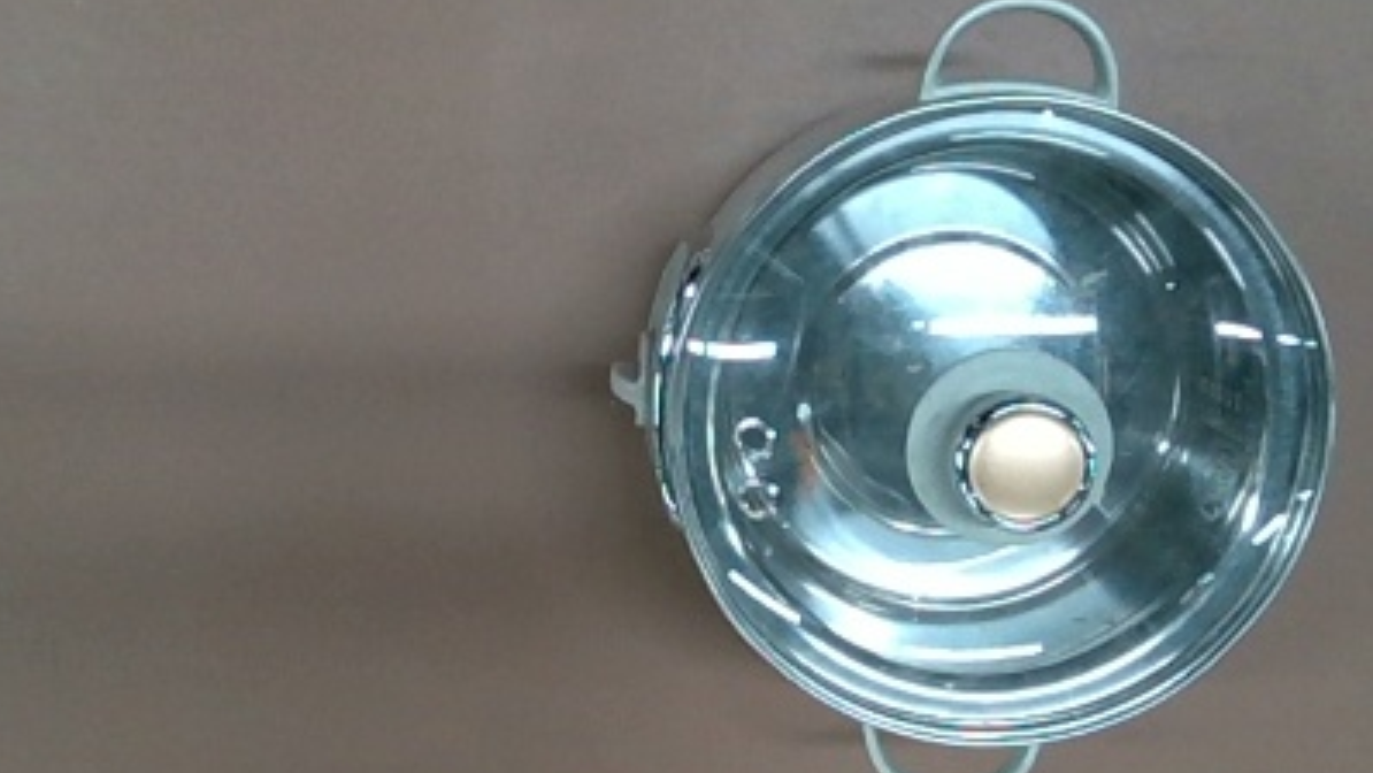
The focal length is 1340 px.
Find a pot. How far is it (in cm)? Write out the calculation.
Location: (981, 395)
Edge pixels: (726, 609), (1260, 211)
Apparent span = sqrt((1260 - 726)^2 + (609 - 211)^2) = 666 px
Physical span ≈ 24.2 cm
Distance = focal length * physical span / apparent span = 1340 * 24.2 / 666 = 48.7 cm
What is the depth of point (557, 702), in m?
0.65
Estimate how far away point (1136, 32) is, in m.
0.59
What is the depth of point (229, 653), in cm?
65.3
